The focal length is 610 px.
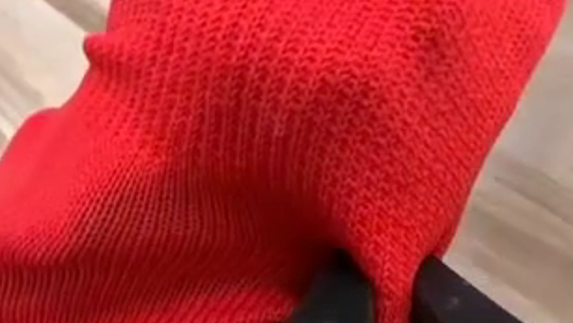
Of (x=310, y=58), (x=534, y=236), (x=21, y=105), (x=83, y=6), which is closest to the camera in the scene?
(x=310, y=58)

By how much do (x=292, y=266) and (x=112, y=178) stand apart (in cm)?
3.4

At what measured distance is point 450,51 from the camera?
9.7 cm

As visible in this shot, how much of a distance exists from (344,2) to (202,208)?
0.135 feet

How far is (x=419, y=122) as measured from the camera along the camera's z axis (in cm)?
9.5

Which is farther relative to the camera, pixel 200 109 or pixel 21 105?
pixel 21 105

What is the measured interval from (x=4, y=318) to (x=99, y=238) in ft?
0.09

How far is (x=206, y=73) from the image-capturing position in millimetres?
97

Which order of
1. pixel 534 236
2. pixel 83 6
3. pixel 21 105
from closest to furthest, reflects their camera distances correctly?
pixel 534 236, pixel 83 6, pixel 21 105

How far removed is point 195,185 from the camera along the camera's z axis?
102 mm

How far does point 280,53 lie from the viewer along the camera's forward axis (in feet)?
0.31

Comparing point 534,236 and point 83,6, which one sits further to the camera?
point 83,6

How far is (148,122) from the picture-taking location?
0.10m

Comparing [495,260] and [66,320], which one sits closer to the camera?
[66,320]

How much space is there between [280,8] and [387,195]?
0.110ft

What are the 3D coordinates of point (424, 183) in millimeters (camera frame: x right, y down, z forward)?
(22, 4, 95)

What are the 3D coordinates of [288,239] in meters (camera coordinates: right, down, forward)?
(0.001, 0.013, 0.104)

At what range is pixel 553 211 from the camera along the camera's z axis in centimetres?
17.5

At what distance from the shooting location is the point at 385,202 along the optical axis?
3.69 inches

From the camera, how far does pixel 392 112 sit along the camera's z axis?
0.09 m

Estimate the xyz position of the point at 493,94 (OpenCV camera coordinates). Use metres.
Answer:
(0.036, -0.012, 0.102)

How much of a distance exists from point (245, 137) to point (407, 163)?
0.086 feet

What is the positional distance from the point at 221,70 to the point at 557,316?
0.13 m
